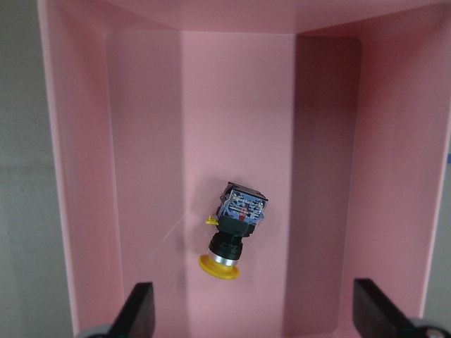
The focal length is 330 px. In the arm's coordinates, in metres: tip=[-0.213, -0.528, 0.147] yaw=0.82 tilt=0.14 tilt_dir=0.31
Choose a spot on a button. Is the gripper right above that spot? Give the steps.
Button: at (234, 228)
Where the gripper would land: (224, 217)
Error right in the picture ≈ 0.008 m
Error up in the picture ≈ -0.010 m
Picture right, in the arm's axes = (cos(yaw), sin(yaw)) = (cos(0.82), sin(0.82)) = (0.682, 0.731)
Picture up, in the arm's axes = (-sin(yaw), cos(yaw)) = (-0.731, 0.682)
Move = error right × picture right + error up × picture up = 0.008 × (0.682, 0.731) + (-0.010) × (-0.731, 0.682) = (0.013, -0.001) m
Target = tip + move = (-0.213, -0.528) + (0.013, -0.001) = (-0.200, -0.529) m
Distance to move = √(0.013² + (-0.001)²) = 0.013 m
Lined up (within 0.02 m)? 0.013 < 0.02, so yes
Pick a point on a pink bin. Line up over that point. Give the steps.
Pink bin: at (85, 177)
Where the gripper would land: (224, 217)
Error right in the picture ≈ -0.097 m
Error up in the picture ≈ 0.045 m
Picture right, in the arm's axes = (cos(yaw), sin(yaw)) = (cos(0.82), sin(0.82)) = (0.682, 0.731)
Picture up, in the arm's axes = (-sin(yaw), cos(yaw)) = (-0.731, 0.682)
Move = error right × picture right + error up × picture up = -0.097 × (0.682, 0.731) + 0.045 × (-0.731, 0.682) = (-0.099, -0.040) m
Target = tip + move = (-0.213, -0.528) + (-0.099, -0.040) = (-0.312, -0.568) m
Distance to move = √((-0.099)² + (-0.040)²) = 0.107 m
Lined up to begin with (within 0.02 m)? 0.107 ≥ 0.02, so no
